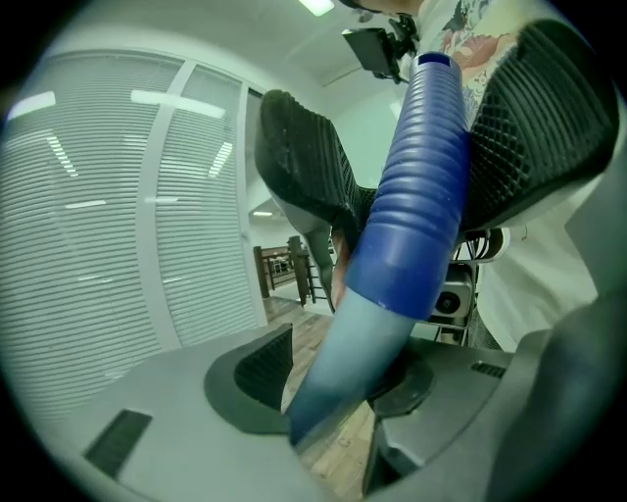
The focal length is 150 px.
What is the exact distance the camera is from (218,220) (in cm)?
68.3

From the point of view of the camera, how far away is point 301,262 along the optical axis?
2763 millimetres

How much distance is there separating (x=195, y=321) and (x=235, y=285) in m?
0.268

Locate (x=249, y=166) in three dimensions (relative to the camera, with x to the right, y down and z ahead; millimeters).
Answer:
(-1821, -2233, 3408)

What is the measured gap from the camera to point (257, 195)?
3399 millimetres

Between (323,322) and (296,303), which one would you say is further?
(296,303)

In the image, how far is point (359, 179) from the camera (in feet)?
4.501

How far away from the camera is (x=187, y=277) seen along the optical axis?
0.538 m

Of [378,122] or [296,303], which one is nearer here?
[378,122]

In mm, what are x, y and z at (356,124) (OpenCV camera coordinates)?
(401, -1327, 1248)

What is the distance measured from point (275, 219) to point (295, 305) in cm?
289.4

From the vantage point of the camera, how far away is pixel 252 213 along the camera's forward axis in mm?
3960

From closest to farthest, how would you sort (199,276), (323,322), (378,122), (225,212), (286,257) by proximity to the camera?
(199,276), (225,212), (378,122), (323,322), (286,257)

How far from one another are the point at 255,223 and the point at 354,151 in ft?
12.798

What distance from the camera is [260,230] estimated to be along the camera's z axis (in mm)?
4510

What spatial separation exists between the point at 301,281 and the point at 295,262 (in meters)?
0.392

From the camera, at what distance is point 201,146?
589 millimetres
